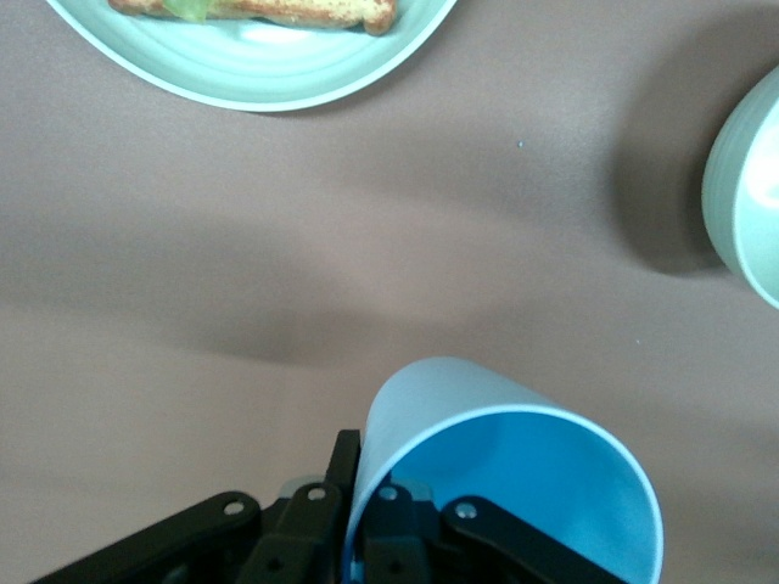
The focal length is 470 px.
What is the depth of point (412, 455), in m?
0.200
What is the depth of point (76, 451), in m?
0.290
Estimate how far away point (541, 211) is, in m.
0.251
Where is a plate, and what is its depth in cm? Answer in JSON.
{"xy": [250, 66], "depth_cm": 20.9}
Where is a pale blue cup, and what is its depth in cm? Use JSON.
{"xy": [555, 487], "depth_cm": 16.4}
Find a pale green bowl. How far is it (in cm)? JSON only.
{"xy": [743, 167], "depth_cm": 19.6}
